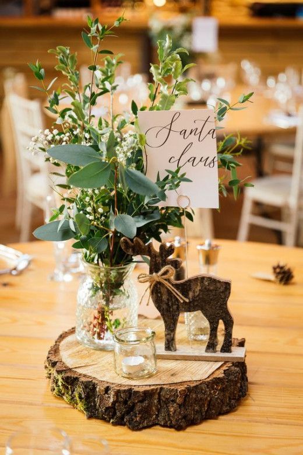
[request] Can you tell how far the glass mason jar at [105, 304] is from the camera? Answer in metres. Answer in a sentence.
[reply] The depth of the glass mason jar at [105, 304] is 1.31 m.
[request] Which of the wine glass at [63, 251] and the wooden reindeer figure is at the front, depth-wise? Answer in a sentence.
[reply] Weighing the wine glass at [63, 251] against the wooden reindeer figure for camera distance, the nearer is the wooden reindeer figure.
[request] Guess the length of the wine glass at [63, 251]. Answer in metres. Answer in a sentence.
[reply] The estimate for the length of the wine glass at [63, 251] is 0.15 m.
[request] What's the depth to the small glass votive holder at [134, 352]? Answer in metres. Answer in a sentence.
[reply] Seen from the camera, the small glass votive holder at [134, 352] lies at a depth of 1.24 m.
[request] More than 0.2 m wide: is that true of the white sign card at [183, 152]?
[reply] nope
